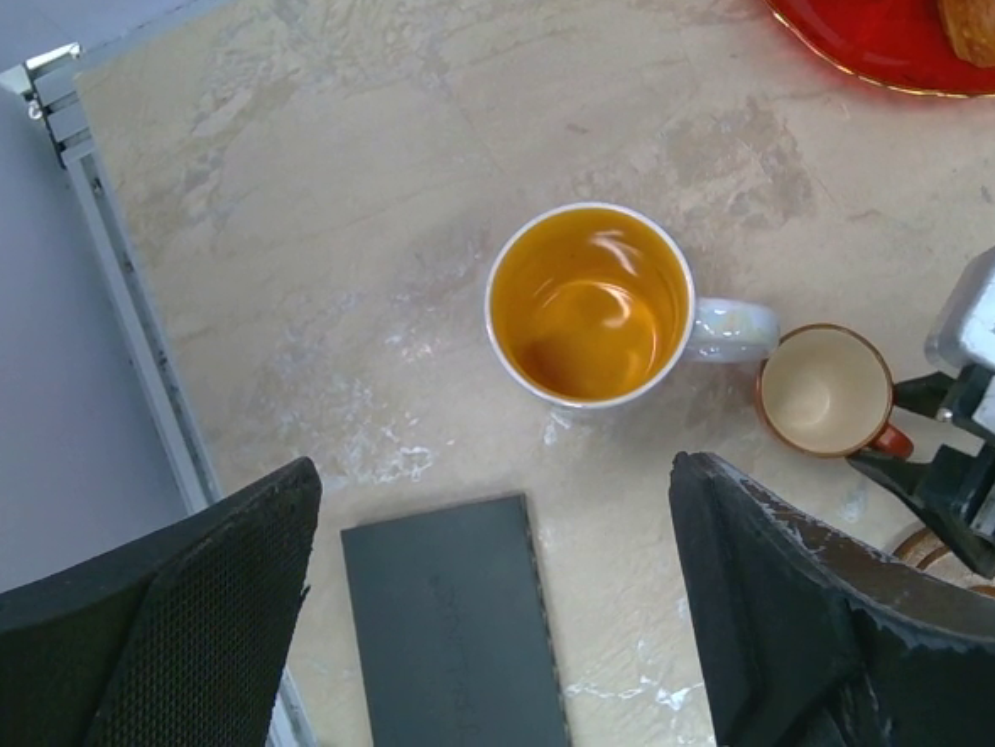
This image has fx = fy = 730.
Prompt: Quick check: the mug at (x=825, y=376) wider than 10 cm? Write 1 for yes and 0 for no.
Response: 0

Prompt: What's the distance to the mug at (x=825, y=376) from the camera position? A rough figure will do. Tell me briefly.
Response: 36 cm or so.

